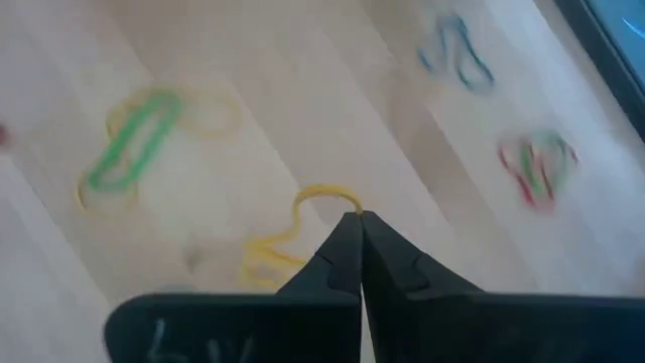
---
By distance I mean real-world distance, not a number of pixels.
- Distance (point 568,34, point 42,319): 21.8 inches
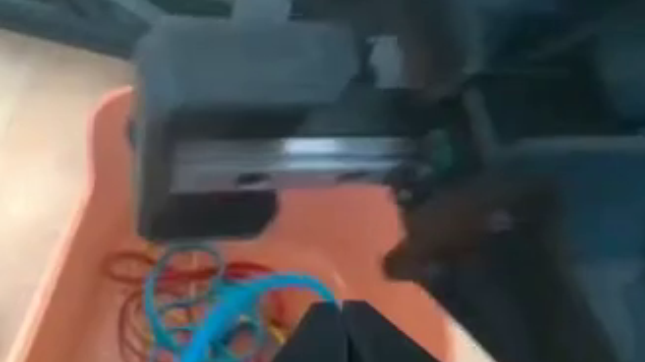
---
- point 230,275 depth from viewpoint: 11.5 inches
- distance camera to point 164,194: 4.5 inches
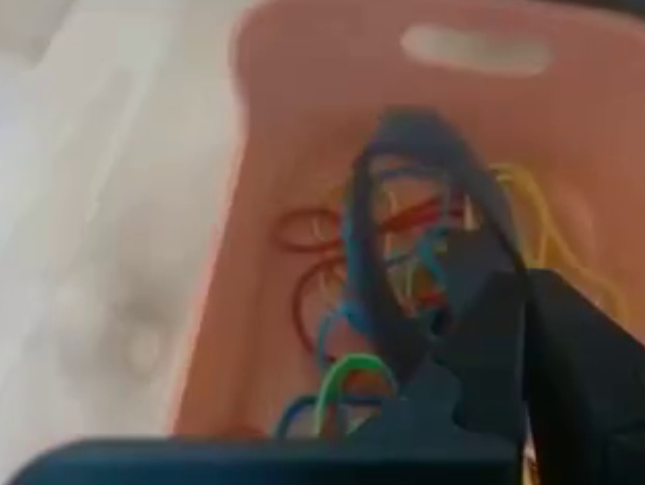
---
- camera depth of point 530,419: 3.4 inches
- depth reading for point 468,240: 9.0 inches
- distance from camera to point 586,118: 8.5 inches
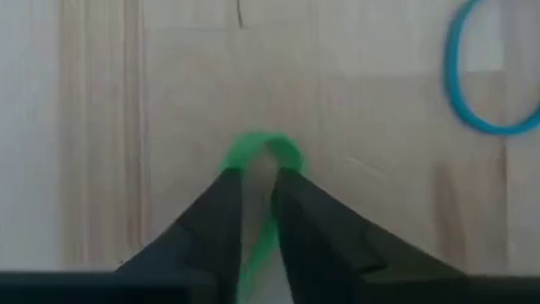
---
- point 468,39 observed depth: 3.9 inches
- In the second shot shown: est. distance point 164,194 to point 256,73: 1.2 inches
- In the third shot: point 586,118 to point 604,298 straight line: 2.5 inches
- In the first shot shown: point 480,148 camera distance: 12.3 inches
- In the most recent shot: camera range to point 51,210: 3.7 inches
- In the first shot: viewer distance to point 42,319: 7.3 inches
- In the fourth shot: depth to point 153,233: 3.8 inches
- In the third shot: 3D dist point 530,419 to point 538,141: 6.5 inches
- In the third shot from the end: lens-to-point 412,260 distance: 5.5 inches
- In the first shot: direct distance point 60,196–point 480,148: 13.1 inches
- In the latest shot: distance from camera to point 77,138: 3.7 inches
